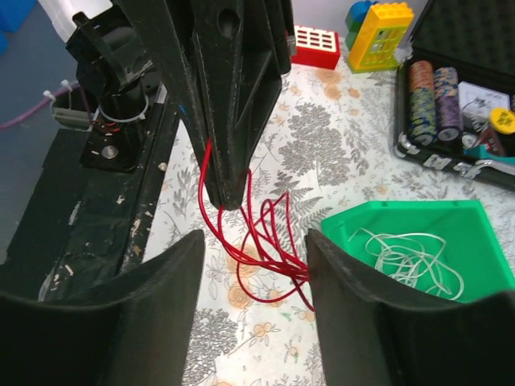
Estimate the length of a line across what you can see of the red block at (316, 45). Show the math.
Actual size ≈ 6.6 cm
Endpoints: (313, 66), (319, 29)
Size in the image = sqrt((319 - 313)^2 + (66 - 29)^2) = 37 px
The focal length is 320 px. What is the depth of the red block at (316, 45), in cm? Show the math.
Distance = focal length * actual size / size in the image = 320 * 6.6 / 37 = 57.1 cm
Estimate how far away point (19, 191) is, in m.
0.38
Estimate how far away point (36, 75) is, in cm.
46.1
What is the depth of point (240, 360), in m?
0.32
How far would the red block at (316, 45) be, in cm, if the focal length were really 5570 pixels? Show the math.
Distance = focal length * actual size / size in the image = 5570 * 6.6 / 37 = 993.6 cm
